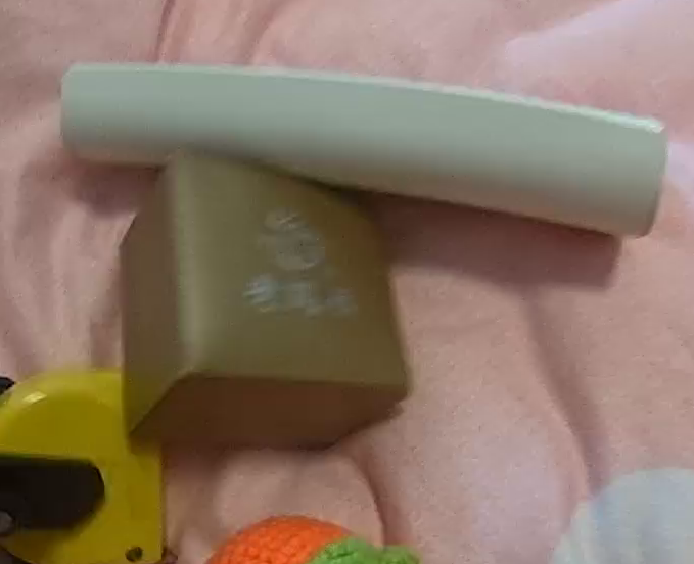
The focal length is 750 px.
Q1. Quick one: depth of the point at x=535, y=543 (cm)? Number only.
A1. 16.9

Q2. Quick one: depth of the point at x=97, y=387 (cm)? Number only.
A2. 18.0

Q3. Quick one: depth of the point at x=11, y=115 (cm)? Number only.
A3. 21.2

